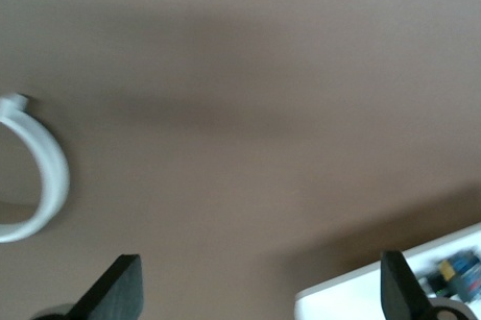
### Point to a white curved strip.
(54, 175)

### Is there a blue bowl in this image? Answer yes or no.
no

